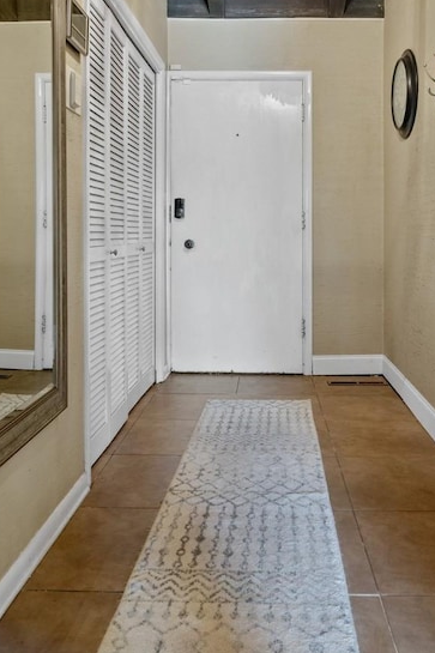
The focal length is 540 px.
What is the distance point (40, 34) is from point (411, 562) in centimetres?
193

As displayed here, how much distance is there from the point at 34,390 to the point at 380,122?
2821mm

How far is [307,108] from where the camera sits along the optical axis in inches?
135

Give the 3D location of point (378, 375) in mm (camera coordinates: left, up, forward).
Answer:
(-1088, -316, 3671)

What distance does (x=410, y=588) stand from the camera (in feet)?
5.15

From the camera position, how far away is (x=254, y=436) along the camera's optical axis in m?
2.67

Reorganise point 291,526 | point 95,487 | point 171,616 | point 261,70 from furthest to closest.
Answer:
1. point 261,70
2. point 95,487
3. point 291,526
4. point 171,616

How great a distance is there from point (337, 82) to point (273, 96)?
1.46 feet

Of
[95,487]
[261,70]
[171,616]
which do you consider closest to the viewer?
[171,616]

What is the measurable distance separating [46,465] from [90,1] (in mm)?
1713

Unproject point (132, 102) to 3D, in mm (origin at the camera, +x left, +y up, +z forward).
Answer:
(462, 1221, 2868)

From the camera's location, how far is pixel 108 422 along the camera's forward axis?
2.63 meters

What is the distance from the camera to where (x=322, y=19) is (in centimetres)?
333

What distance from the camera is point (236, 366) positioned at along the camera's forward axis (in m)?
3.79

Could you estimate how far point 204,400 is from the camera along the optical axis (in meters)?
3.25

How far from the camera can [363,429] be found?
274 centimetres

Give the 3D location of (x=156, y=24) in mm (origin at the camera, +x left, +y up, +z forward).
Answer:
(381, 1856, 3155)

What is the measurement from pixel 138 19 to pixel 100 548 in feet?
8.00

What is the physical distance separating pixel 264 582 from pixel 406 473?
0.89 meters

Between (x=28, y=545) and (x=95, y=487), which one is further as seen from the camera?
(x=95, y=487)

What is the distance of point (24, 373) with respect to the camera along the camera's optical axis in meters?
1.67

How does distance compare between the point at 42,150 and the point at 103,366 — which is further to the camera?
the point at 103,366

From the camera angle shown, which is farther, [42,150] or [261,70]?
[261,70]
